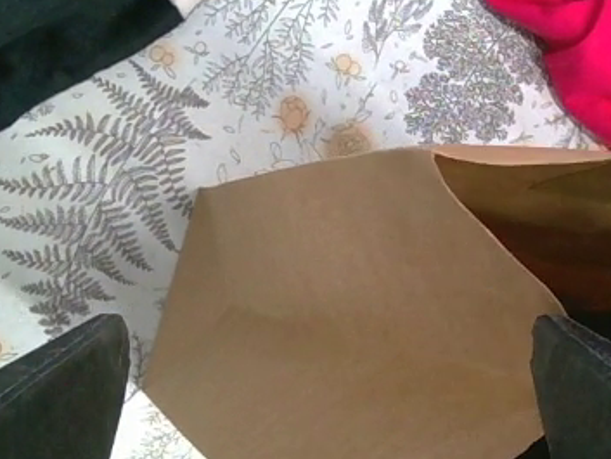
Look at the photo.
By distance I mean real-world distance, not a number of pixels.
The vector from the spot at (428, 63) to the spot at (45, 246) has a length of 25.1 cm.
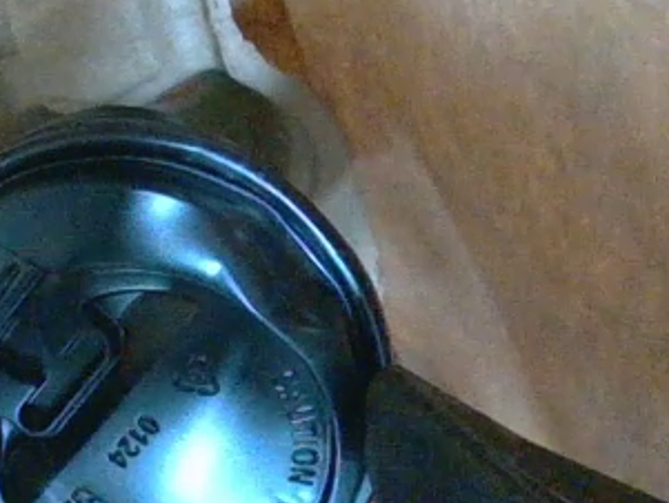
The vector from the spot at (27, 439) to the spot at (356, 321) has a length of 5.0 cm.
